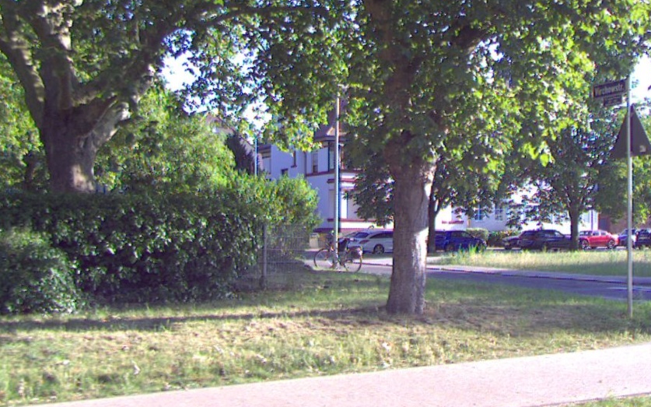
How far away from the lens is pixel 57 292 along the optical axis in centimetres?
951

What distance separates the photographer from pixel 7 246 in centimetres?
920

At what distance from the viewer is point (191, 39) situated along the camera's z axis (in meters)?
11.5

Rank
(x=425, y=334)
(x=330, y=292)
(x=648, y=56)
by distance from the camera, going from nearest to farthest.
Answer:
(x=425, y=334) < (x=330, y=292) < (x=648, y=56)

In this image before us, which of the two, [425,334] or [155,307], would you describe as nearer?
[425,334]

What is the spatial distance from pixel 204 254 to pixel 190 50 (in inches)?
112

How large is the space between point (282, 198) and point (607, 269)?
12.0 metres

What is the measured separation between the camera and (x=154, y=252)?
11.4 meters

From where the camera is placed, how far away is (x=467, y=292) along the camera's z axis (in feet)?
40.6

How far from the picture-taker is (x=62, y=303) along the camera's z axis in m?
9.55

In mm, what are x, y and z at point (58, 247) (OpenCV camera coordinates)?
(-3630, 570, 10450)

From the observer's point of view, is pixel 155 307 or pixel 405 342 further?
pixel 155 307

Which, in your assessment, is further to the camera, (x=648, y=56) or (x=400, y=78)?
(x=648, y=56)

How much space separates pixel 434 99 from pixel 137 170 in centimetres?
1298

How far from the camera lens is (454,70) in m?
7.99

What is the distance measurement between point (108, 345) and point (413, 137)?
3.81m

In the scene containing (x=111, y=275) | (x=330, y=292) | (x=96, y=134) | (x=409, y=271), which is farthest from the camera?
(x=96, y=134)

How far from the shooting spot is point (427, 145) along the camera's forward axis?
8.50 m

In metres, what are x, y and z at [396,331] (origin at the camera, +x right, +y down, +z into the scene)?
(0.77, 1.35, 8.31)

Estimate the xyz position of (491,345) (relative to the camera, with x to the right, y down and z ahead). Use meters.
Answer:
(1.81, 1.49, 8.33)

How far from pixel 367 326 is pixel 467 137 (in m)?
2.45

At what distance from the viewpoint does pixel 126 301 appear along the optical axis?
10204mm

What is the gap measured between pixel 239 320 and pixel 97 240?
120 inches
